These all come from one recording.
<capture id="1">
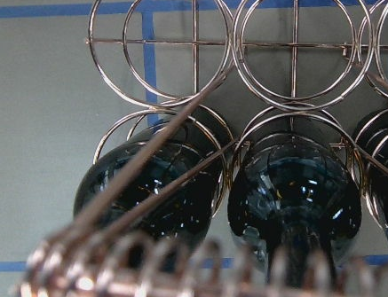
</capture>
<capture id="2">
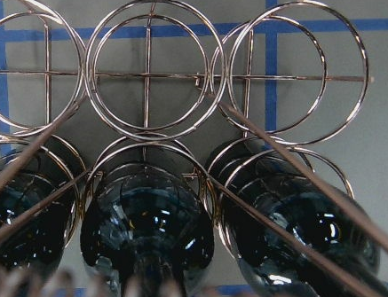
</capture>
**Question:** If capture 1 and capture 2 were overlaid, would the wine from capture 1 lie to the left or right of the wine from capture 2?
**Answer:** right

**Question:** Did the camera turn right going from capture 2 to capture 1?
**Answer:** no

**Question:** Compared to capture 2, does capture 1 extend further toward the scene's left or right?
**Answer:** left

